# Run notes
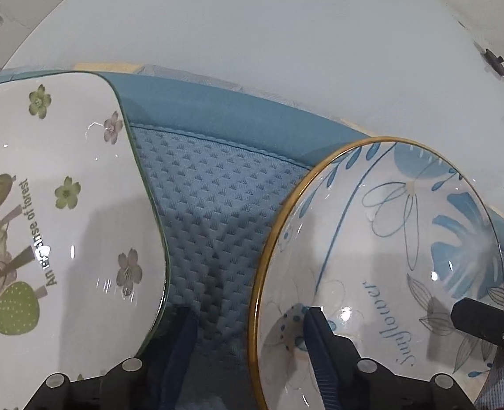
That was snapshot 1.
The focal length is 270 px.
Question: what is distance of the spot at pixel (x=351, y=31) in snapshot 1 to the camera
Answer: 21.6 centimeters.

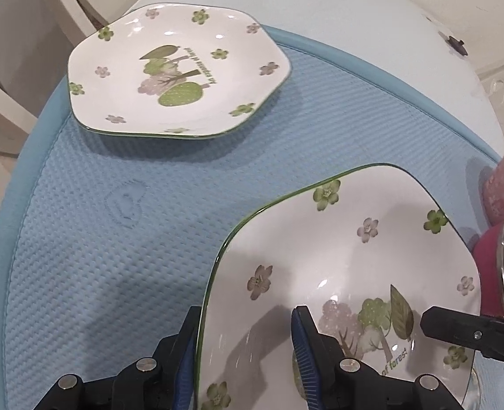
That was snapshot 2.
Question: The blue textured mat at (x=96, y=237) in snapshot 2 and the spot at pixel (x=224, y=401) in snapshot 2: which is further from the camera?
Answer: It's the blue textured mat at (x=96, y=237) in snapshot 2.

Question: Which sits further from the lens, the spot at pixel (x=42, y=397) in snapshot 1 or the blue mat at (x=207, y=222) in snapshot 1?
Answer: Farther: the blue mat at (x=207, y=222) in snapshot 1

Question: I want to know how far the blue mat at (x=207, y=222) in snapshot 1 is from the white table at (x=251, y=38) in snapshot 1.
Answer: I'd say 16.7 centimeters.

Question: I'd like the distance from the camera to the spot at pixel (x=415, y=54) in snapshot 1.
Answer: 24.1 centimeters.

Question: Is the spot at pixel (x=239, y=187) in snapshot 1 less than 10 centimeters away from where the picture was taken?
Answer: No

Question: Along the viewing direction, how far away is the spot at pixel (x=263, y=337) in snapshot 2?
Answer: Roughly 10.7 centimeters from the viewpoint.

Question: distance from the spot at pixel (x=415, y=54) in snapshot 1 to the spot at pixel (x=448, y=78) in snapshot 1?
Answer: I get 6.1 centimeters.

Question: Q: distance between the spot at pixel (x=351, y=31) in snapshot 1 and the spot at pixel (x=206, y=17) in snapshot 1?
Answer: They're about 13.7 centimeters apart.

